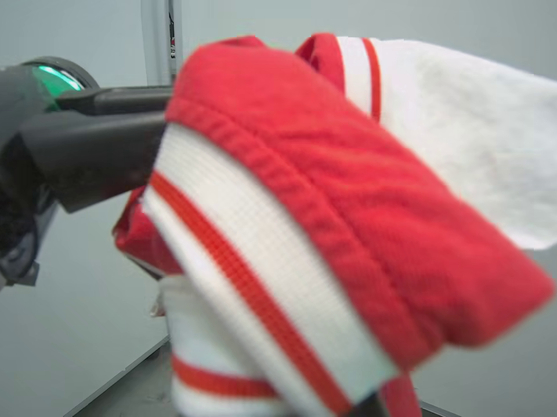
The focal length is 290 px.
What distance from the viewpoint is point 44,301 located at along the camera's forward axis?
0.48 m

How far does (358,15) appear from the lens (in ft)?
1.49

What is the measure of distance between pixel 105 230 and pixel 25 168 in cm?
55.2

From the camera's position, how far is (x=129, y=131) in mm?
88

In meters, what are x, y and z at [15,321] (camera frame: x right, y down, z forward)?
(-0.435, 0.188, 0.445)

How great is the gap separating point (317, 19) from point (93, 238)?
57.3 cm

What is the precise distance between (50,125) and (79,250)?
1.787 ft

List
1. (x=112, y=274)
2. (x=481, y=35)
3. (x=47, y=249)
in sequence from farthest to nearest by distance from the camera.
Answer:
(x=112, y=274), (x=47, y=249), (x=481, y=35)

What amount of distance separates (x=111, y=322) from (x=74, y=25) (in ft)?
1.88

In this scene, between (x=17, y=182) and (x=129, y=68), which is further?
(x=129, y=68)

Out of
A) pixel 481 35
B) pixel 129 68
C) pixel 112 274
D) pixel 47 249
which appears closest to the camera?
pixel 481 35

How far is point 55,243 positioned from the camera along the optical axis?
480mm

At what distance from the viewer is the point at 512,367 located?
1.678 feet

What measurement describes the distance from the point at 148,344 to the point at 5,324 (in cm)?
34.6

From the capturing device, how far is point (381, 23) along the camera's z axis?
0.44m

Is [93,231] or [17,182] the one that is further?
[93,231]

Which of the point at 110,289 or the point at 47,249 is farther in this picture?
the point at 110,289

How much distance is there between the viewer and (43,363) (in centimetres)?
49.6

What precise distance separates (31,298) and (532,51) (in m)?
0.86

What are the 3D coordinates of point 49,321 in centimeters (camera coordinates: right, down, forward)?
(-41.5, 20.5, 49.3)

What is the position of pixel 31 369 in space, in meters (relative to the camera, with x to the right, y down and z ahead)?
(-0.439, 0.287, 0.478)

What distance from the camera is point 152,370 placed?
0.75 metres

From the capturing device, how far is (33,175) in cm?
8.3
